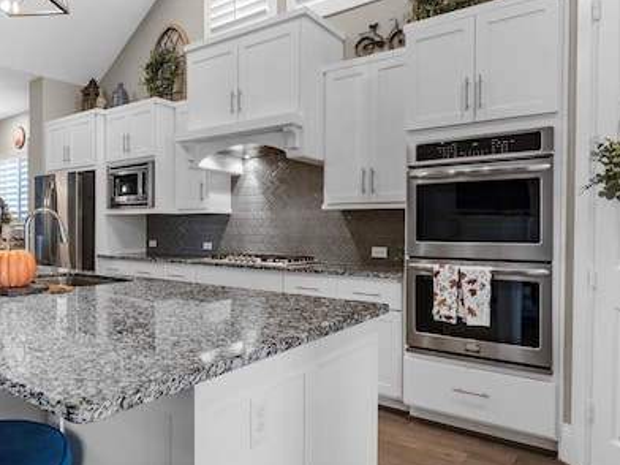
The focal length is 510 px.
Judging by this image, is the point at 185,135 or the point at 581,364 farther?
the point at 185,135

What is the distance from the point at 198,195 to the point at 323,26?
1800mm

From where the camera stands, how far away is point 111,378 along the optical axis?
2.86 feet

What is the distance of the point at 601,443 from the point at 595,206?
1.08 meters

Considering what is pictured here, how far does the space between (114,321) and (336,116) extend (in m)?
2.60

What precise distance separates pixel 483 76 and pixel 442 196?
0.69 meters

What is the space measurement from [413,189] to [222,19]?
9.40 feet

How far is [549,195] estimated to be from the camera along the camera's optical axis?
2.71 m

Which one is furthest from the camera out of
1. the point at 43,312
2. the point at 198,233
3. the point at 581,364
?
the point at 198,233

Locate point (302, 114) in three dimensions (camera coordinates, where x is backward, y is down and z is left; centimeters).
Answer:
(-356, -83, 6)

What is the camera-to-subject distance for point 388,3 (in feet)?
12.5

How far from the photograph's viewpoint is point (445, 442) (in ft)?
9.48

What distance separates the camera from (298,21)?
3.58 m

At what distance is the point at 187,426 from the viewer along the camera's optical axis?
1.05 m

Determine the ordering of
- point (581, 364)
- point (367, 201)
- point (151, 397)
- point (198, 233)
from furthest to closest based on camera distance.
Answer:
point (198, 233) > point (367, 201) > point (581, 364) > point (151, 397)

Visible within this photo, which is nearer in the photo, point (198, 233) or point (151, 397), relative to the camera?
point (151, 397)

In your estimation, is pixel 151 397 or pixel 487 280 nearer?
pixel 151 397

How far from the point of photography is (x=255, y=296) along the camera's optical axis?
193 centimetres

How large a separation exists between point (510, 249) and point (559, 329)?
46cm

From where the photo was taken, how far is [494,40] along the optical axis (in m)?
2.86

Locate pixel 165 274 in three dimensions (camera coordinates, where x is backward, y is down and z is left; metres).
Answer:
(-4.33, 0.37, 1.28)

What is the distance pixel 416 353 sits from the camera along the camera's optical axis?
3.11m

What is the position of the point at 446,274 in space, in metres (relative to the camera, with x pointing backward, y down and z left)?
(-2.93, 0.23, -0.74)
